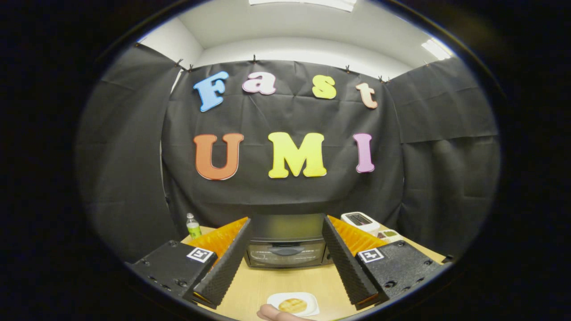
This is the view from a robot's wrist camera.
(1) Pixel [331, 192] is how far from the camera? A rough figure will do.
Solution: 820 millimeters
(2) At what distance from the camera does pixel [339, 105] appear? A rough figure will do.
Solution: 895 millimeters
(3) Which is the closer of the two, pixel [358, 89] or pixel [221, 168]?
Solution: Pixel [221, 168]
(4) How far off is pixel [228, 182] from whoever took this picture? A rough figure will do.
Solution: 755 millimeters
(5) As seen in the photo, which lies farther from the camera: pixel [217, 112] or pixel [403, 166]?
Solution: Pixel [403, 166]
(6) If you stretched a string from pixel [217, 112] straight to pixel [228, 182], how long would it be? A rough figure will do.
Solution: 500 millimeters
